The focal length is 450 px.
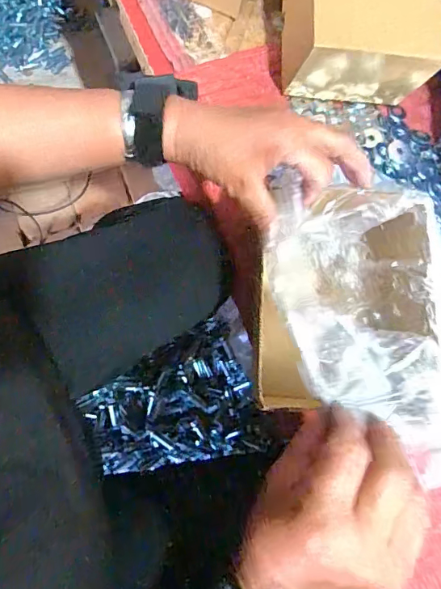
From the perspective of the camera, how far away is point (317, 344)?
327mm

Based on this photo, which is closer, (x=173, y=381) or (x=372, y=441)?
(x=372, y=441)

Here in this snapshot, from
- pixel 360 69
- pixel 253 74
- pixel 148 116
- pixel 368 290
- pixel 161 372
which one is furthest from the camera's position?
pixel 161 372

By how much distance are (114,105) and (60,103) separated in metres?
0.040

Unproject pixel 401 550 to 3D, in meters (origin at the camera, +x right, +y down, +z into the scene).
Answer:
(0.092, 0.130, 0.280)

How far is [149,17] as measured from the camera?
47.4 cm

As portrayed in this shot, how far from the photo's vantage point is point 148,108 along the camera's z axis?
1.006ft

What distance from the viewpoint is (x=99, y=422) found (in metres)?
0.702

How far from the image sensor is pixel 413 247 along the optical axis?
1.195 ft

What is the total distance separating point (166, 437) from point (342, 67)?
0.559 meters

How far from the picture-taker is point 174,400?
739 millimetres

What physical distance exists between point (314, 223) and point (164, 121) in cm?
14.5

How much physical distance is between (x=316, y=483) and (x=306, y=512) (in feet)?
0.051

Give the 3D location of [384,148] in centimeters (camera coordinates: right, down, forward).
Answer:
(17.0, -15.9, 48.2)

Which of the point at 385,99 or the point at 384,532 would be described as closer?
the point at 384,532

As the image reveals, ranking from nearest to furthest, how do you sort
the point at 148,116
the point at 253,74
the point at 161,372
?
the point at 148,116 → the point at 253,74 → the point at 161,372

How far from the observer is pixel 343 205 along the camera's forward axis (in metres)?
0.360

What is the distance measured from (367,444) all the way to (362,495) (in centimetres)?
2.6

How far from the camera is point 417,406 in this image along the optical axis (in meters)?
0.332

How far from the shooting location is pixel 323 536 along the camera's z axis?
0.269 meters

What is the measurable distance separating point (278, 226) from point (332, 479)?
0.522 feet

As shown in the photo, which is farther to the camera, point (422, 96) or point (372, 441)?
point (422, 96)

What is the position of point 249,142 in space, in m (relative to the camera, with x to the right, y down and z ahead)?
(0.019, -0.109, 0.309)
